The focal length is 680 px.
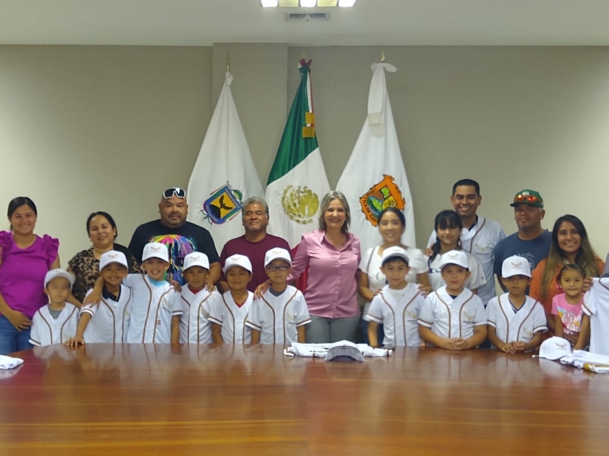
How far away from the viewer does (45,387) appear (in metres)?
2.55

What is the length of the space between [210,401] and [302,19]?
11.0 ft

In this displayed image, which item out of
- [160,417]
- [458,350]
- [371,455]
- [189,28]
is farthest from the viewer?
[189,28]

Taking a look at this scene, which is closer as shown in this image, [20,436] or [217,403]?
[20,436]

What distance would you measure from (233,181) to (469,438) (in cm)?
379

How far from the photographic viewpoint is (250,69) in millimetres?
5480

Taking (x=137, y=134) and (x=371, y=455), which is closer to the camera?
(x=371, y=455)

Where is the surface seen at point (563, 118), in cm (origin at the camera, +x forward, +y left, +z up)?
(559, -213, 91)

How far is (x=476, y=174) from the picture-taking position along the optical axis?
222 inches

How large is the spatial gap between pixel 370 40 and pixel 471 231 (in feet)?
6.10

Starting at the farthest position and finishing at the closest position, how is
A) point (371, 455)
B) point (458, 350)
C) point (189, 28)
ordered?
point (189, 28) → point (458, 350) → point (371, 455)

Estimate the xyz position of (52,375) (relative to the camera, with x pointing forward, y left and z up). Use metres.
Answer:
(2.83, 1.05, -0.62)

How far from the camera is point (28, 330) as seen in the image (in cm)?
432

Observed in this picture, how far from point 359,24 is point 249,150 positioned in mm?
1315

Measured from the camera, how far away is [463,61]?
560 centimetres

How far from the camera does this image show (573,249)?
409 cm

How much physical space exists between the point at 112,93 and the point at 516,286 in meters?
3.61

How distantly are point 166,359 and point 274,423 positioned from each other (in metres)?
1.35

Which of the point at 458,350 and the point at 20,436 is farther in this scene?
the point at 458,350

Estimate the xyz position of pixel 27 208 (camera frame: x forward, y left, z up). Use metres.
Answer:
(4.41, 1.80, 0.13)

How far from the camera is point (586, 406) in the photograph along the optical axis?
2354 millimetres

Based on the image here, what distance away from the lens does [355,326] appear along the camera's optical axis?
4523mm

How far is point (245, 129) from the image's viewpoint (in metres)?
5.52
